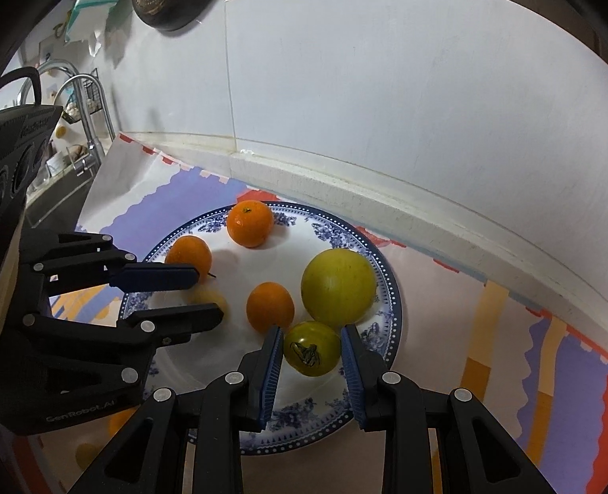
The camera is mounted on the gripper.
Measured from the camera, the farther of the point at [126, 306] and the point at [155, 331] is the point at [126, 306].
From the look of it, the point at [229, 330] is 16 centimetres from the camera.
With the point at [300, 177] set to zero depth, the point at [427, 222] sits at -5 centimetres.
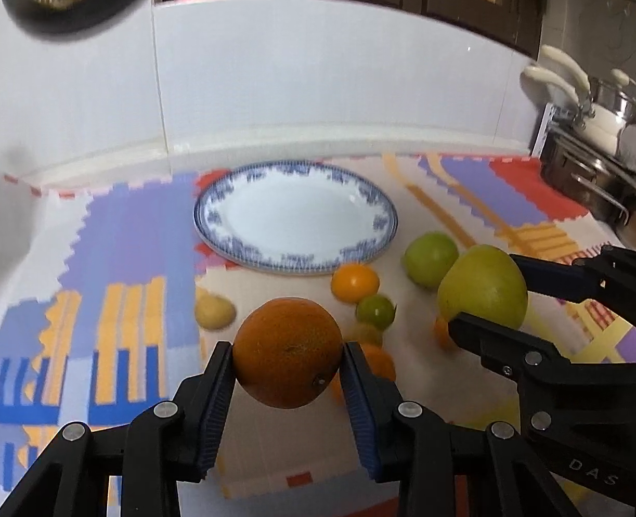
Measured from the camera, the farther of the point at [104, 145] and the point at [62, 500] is the point at [104, 145].
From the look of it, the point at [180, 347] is 21 centimetres from the camera.
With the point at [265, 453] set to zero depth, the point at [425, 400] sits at 3 centimetres.
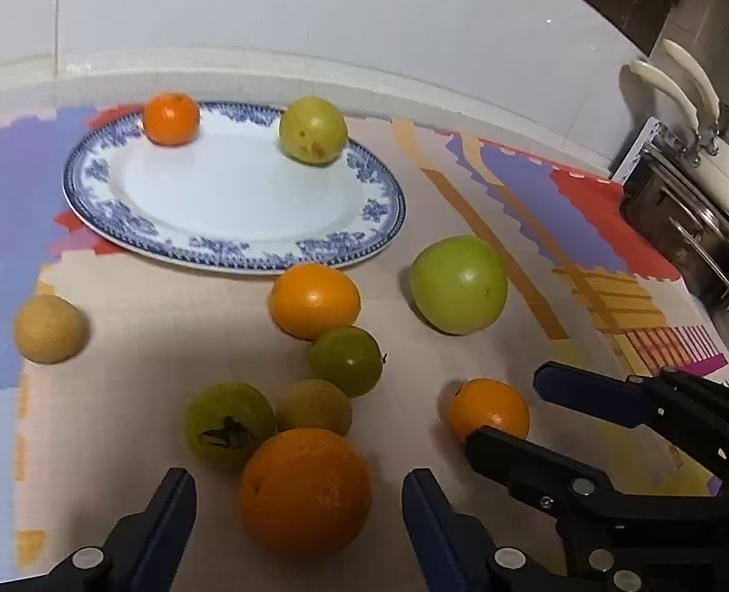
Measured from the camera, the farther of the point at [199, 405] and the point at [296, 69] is the point at [296, 69].
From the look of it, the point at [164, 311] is 17 centimetres from the camera.
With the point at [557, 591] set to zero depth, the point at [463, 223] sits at 26 centimetres.
